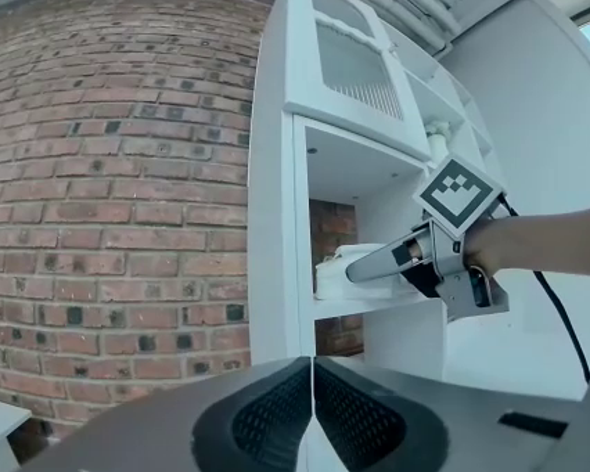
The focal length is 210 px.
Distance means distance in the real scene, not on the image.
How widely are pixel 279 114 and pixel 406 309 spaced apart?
0.411 metres

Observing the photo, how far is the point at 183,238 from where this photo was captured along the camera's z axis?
17.86 inches

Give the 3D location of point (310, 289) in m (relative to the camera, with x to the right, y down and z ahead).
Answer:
(0.017, 0.058, 0.217)

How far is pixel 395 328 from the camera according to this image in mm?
389

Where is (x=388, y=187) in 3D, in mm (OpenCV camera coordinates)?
(209, -113, 442)

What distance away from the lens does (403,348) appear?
0.362 m

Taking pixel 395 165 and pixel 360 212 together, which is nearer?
pixel 395 165

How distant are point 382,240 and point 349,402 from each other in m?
0.434

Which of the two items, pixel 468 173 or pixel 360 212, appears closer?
pixel 468 173

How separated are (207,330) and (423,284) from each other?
44.2 centimetres

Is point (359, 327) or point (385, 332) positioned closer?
point (385, 332)

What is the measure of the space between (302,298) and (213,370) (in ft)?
1.220

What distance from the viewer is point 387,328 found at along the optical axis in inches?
16.22

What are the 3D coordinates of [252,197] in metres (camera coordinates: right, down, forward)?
(-0.082, -0.076, 0.403)

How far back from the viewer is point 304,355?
19.9 centimetres

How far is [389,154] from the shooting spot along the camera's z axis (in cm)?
32.3

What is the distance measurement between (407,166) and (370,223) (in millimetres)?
175

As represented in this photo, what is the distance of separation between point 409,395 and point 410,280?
201 mm

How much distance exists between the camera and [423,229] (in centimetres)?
19.3

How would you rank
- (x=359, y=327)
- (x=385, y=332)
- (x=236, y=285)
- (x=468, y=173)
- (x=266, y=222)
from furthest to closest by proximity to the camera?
(x=359, y=327), (x=236, y=285), (x=385, y=332), (x=266, y=222), (x=468, y=173)

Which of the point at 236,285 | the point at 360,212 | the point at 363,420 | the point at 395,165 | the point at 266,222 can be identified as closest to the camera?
the point at 363,420

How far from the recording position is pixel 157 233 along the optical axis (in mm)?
433

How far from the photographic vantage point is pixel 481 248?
0.513ft
